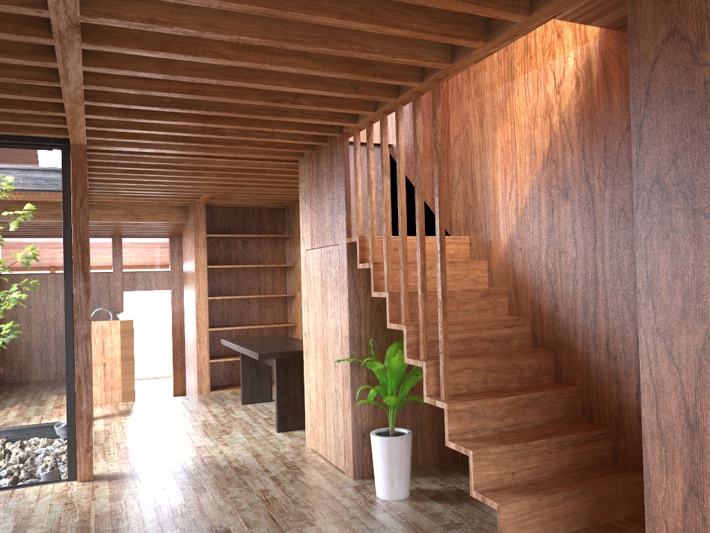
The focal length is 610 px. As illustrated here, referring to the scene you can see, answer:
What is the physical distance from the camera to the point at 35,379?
8.85 m

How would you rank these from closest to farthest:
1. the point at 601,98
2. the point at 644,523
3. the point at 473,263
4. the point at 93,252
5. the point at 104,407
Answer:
the point at 644,523 < the point at 601,98 < the point at 473,263 < the point at 104,407 < the point at 93,252

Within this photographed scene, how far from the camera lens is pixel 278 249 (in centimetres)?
817

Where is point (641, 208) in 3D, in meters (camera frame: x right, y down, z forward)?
(0.85, -0.19, 1.88)

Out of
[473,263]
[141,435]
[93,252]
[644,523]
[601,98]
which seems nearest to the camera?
[644,523]

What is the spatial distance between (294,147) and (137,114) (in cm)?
126

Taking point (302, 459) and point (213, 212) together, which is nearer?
point (302, 459)

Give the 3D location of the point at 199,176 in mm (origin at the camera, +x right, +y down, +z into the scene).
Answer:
(-1506, -848, 5587)

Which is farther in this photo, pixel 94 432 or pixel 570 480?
pixel 94 432

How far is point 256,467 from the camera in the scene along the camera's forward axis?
4.38 metres

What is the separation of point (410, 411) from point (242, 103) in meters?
2.30

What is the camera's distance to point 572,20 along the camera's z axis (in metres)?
2.89

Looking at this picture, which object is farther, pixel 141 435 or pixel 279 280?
pixel 279 280

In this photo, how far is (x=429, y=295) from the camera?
3618mm

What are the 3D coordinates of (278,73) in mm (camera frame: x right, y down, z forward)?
(-436, -988, 3090)

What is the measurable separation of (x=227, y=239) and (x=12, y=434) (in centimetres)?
325

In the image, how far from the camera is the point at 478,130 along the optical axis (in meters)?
4.09

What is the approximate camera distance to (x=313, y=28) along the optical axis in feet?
8.45

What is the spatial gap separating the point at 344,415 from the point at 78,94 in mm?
2518

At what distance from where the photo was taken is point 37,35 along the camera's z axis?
7.90ft

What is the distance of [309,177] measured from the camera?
4.73m

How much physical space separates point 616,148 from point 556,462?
1.55 meters

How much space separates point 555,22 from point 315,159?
195 centimetres
